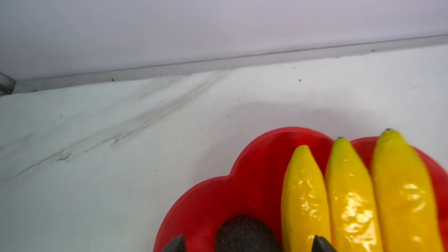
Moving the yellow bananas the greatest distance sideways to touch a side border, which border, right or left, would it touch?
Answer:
Left.
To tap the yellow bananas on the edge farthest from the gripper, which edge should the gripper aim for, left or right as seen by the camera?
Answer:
Right.
